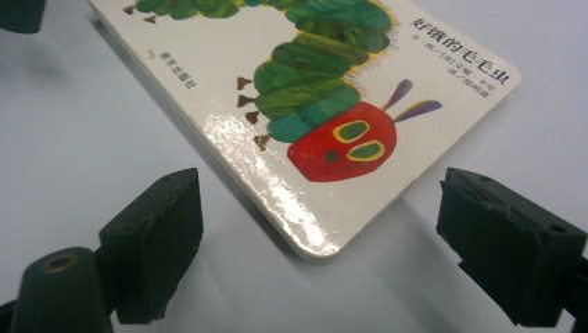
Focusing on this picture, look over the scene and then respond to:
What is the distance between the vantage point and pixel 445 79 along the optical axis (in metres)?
0.12

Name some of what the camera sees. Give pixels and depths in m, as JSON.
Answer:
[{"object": "book", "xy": [312, 90], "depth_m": 0.123}]

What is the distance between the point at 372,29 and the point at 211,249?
12.5 cm

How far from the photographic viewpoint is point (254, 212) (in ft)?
0.36

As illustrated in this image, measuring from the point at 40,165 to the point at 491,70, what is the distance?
0.20m

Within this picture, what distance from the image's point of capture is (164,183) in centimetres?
8.0

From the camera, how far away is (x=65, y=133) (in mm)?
126

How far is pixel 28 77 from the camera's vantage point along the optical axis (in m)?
0.14

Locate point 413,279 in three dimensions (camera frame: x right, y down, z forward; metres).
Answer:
(0.039, 0.037, 0.098)

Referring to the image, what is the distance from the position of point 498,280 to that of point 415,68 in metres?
0.09

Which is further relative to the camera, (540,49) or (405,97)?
(540,49)

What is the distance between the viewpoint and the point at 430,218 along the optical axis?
0.11 meters

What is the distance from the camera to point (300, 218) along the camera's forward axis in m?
0.09

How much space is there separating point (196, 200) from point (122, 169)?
53 mm

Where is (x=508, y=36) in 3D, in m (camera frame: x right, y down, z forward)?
(0.117, -0.070, 0.163)

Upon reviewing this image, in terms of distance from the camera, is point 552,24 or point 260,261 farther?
point 552,24

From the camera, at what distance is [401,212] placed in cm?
11.0
